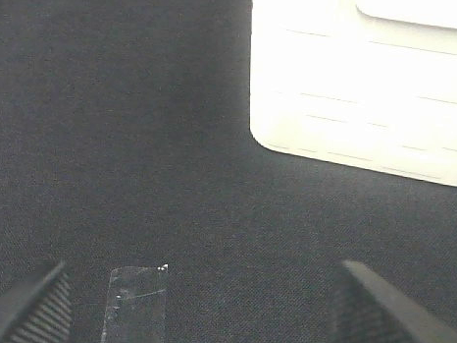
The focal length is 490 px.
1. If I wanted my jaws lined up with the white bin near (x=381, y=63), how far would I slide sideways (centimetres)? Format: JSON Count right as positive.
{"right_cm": 13.0}
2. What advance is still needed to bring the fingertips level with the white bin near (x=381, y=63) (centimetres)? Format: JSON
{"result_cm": 23.9}
